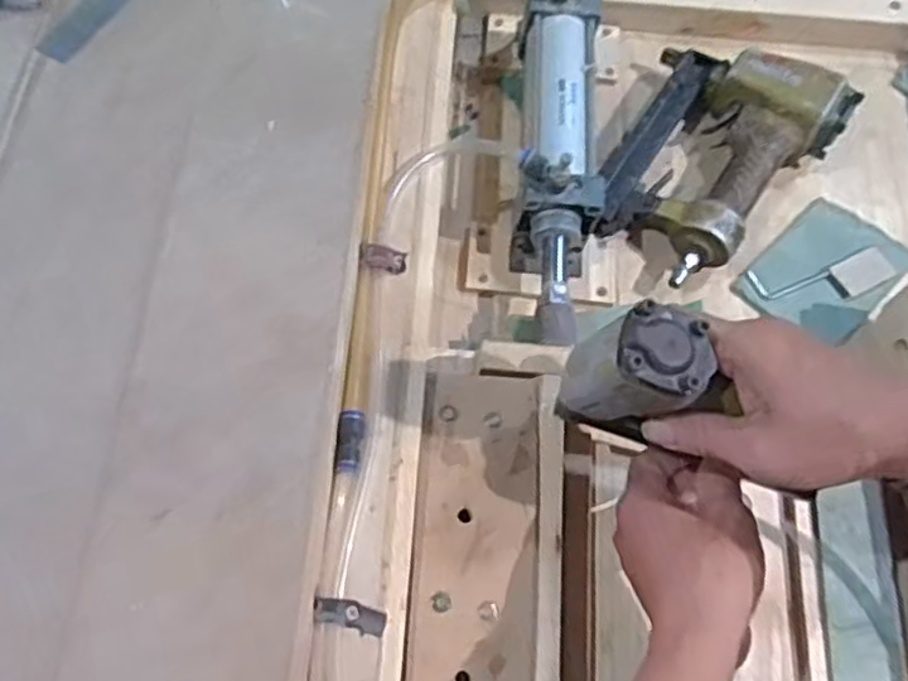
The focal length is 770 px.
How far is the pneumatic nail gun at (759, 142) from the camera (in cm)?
64.5
